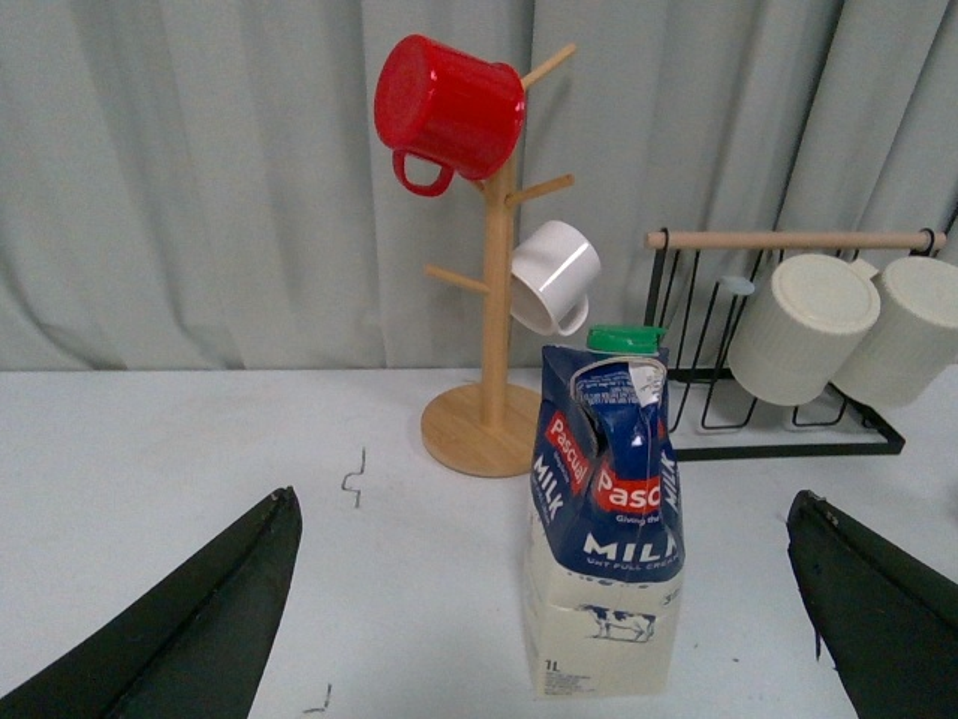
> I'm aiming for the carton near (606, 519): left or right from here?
I'd say right.
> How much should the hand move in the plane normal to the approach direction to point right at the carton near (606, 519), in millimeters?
The gripper should go 42 millimeters right and 101 millimeters down.
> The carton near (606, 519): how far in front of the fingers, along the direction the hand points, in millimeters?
That'd be 98 millimeters.
